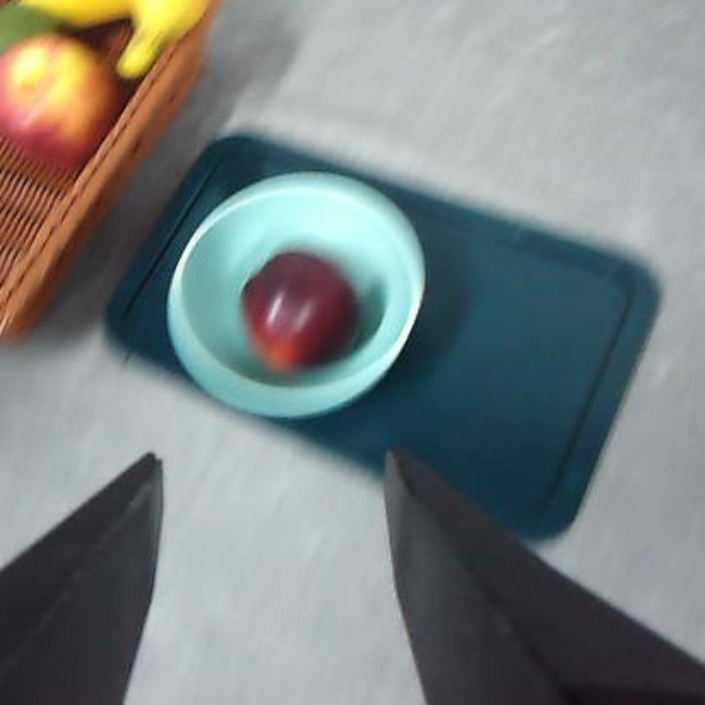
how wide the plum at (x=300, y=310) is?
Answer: 5.5 cm.
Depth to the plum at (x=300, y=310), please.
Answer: 36.1 cm.
